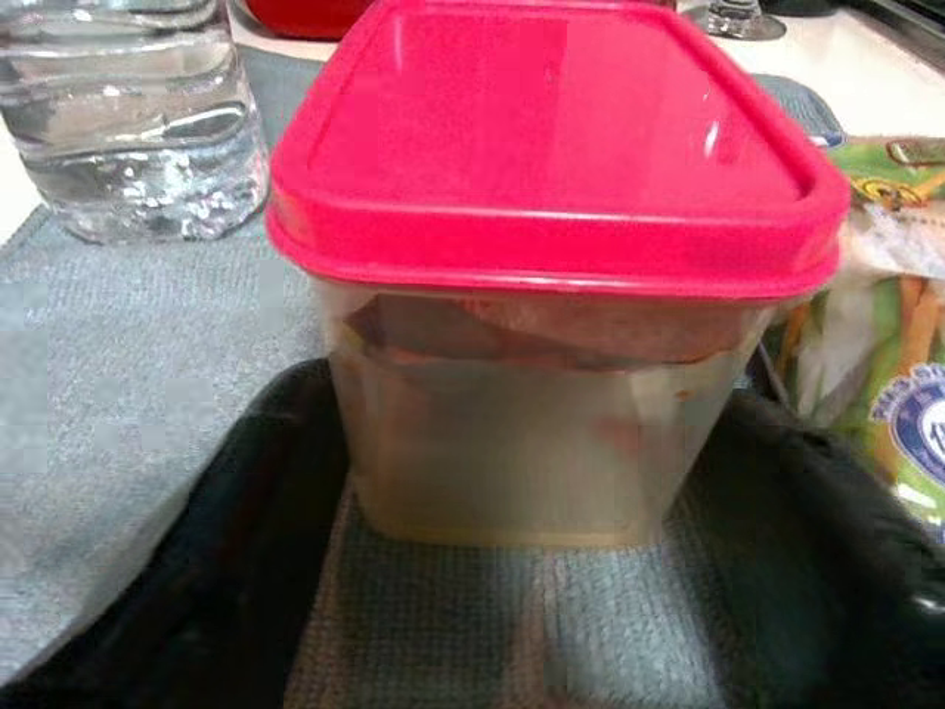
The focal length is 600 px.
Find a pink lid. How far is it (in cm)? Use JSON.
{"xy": [548, 266], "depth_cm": 5.7}
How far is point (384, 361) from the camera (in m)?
0.068
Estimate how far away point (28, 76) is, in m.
0.121
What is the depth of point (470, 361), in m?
0.068
